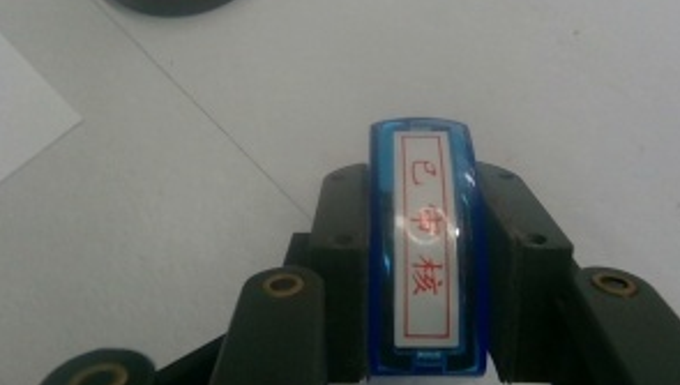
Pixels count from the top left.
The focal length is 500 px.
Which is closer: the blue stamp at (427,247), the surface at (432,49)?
blue stamp at (427,247)

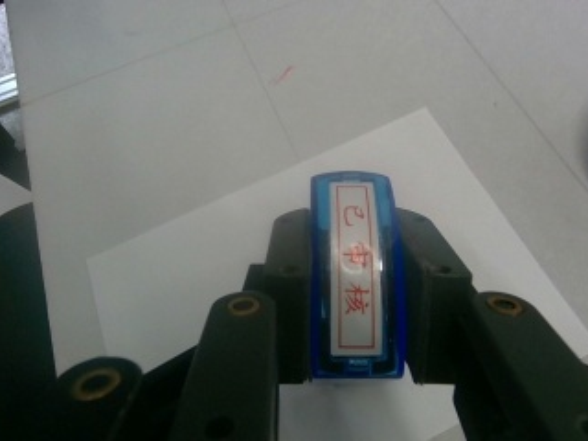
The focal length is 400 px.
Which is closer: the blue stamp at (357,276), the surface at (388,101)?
blue stamp at (357,276)

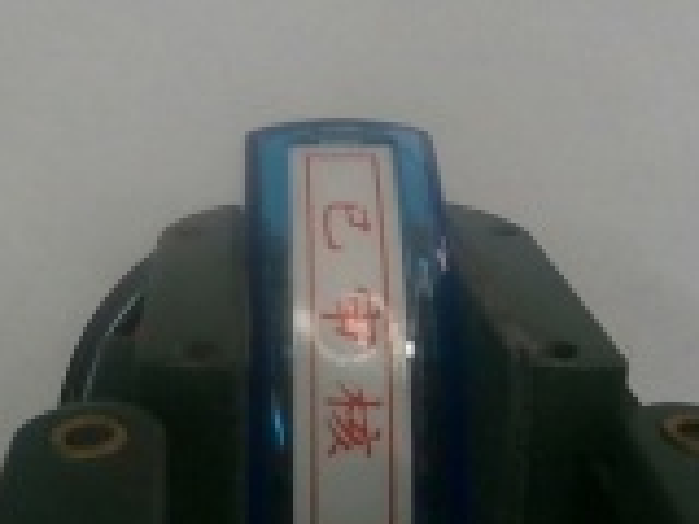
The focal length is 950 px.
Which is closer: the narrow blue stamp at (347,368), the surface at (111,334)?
narrow blue stamp at (347,368)

